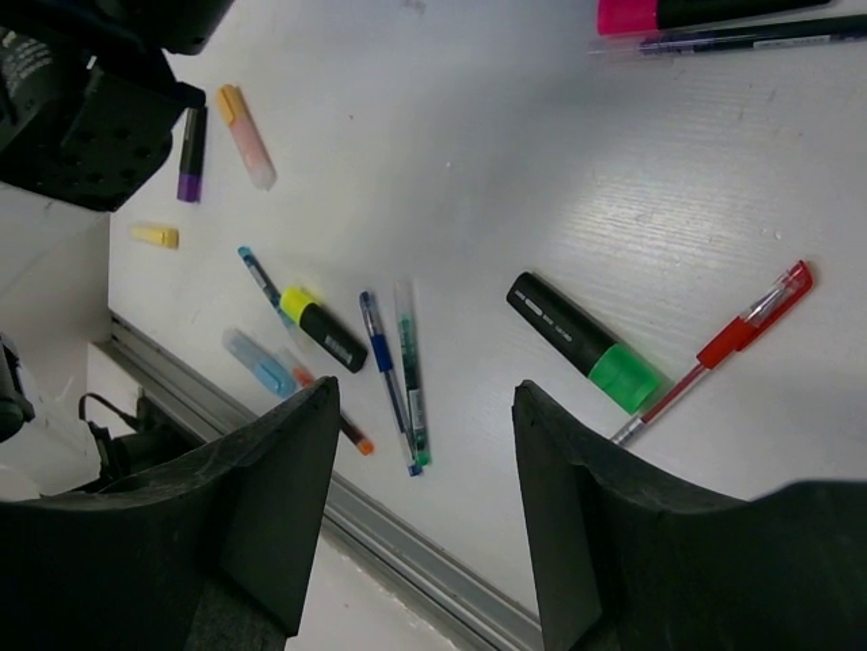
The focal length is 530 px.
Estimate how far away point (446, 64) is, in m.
0.366
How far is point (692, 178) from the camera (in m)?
0.274
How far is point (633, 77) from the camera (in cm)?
28.8
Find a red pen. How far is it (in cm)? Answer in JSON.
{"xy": [790, 288], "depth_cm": 24.6}
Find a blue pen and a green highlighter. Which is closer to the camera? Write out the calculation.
Blue pen: at (369, 304), depth ≈ 42.8 cm
Green highlighter: at (603, 360), depth ≈ 29.6 cm
Comparison: 29.6 < 42.8
Closer: green highlighter
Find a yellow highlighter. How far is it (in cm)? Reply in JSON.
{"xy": [230, 101], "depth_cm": 52.2}
